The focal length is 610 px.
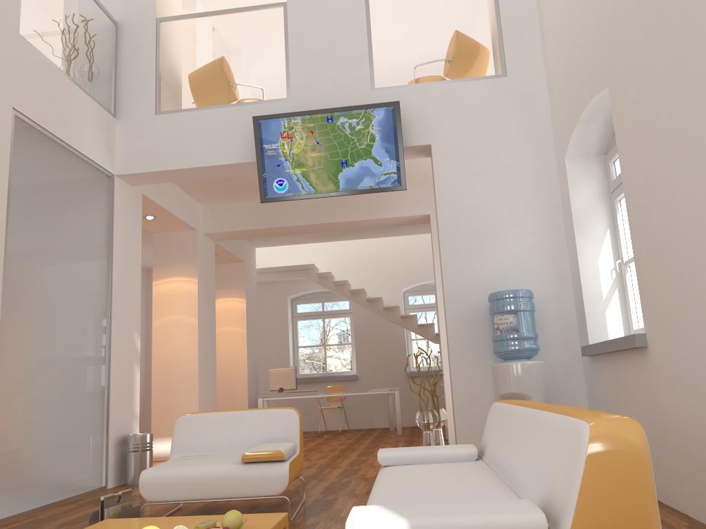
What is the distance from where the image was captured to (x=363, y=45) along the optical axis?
19.9ft

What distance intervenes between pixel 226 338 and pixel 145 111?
4927 mm

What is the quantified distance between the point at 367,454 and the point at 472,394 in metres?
2.32

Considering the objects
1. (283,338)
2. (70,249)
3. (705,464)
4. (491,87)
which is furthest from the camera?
(283,338)

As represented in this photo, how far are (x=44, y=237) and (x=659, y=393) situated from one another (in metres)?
4.57

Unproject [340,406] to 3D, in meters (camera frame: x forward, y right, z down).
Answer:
(11.18, -0.23, 2.59)

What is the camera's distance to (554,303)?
537cm

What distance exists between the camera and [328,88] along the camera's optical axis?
6.02 meters

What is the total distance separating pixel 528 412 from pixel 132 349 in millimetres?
4806

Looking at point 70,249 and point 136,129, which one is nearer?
point 70,249

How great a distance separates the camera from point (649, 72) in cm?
334

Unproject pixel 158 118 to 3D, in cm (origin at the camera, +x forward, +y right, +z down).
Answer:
(618, -196, -148)

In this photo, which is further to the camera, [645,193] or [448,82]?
[448,82]

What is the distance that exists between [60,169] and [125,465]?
9.13ft

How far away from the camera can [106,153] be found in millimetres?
5981

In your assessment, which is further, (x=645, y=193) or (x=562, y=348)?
(x=562, y=348)

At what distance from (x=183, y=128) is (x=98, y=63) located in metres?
1.02

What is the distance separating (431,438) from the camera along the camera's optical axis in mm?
5302

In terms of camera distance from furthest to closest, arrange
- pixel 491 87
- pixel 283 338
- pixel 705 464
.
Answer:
pixel 283 338, pixel 491 87, pixel 705 464

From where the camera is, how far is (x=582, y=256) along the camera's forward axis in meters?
5.12

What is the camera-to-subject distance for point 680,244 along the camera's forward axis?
312cm

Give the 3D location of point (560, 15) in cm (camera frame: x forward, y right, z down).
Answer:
(506, 172, -206)

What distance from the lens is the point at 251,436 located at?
170 inches
